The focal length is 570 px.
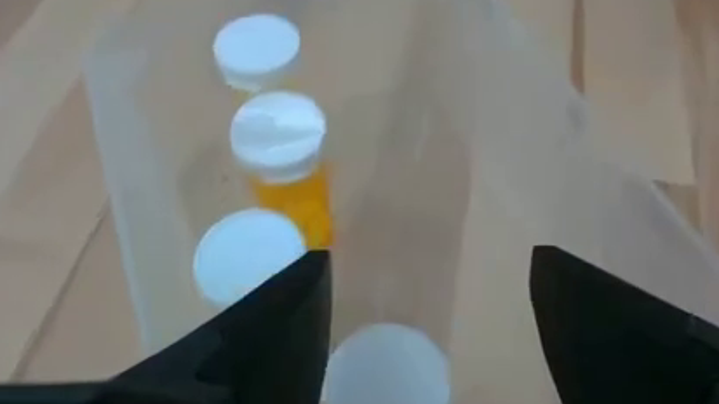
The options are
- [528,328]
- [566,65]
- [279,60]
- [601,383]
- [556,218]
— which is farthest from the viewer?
[566,65]

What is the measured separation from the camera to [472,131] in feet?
0.76

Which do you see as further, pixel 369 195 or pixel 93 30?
pixel 93 30

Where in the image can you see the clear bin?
[599,204]

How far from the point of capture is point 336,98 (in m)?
0.24

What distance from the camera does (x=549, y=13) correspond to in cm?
27.0

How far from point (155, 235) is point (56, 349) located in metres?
0.05

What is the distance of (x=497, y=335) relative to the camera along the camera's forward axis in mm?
186

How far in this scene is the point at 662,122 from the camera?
9.14 inches

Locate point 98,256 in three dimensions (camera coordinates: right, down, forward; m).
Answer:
(-0.093, 0.019, 0.205)

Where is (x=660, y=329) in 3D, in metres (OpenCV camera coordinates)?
(0.037, 0.016, 0.069)

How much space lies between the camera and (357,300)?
0.19 meters

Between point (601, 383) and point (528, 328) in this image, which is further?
point (528, 328)

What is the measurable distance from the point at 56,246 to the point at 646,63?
0.26m

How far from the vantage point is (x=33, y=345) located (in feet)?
0.62

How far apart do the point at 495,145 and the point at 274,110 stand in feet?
0.35

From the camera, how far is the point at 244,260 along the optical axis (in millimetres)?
131
